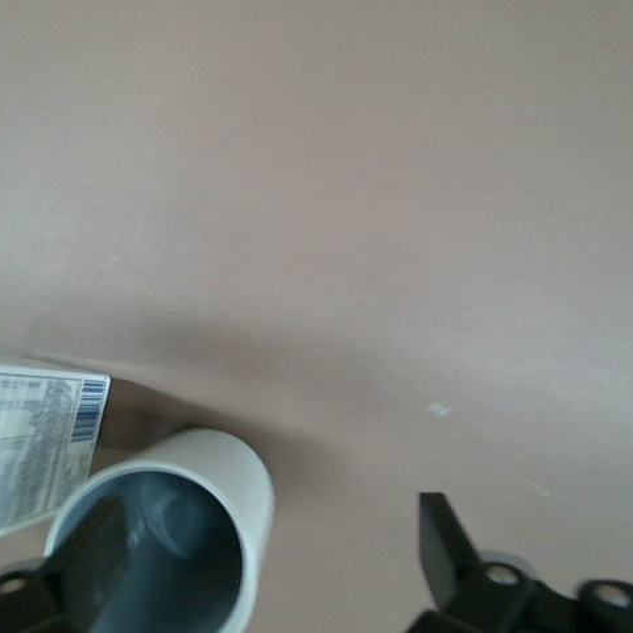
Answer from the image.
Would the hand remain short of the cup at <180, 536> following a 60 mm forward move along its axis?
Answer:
yep
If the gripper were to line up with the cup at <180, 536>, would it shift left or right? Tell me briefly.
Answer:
Left, that's it.
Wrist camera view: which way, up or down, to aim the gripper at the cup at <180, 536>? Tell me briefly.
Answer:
It's down.
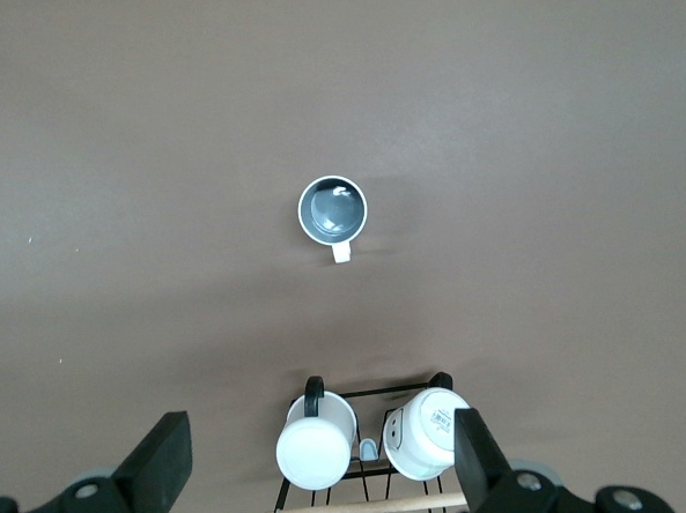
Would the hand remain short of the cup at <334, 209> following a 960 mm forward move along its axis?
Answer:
nope
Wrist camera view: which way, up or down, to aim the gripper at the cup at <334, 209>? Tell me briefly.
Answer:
It's up.
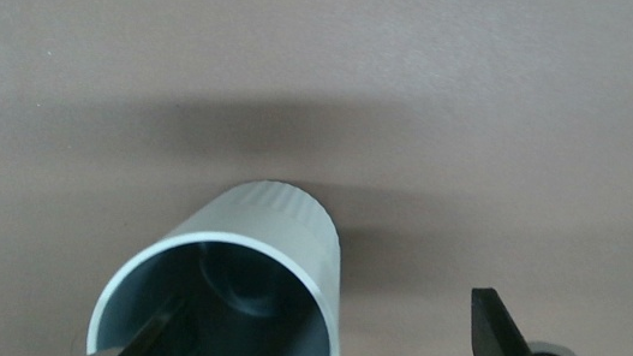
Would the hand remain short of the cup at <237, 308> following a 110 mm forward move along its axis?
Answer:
nope
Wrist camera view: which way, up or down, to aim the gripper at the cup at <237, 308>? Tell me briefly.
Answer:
It's down.
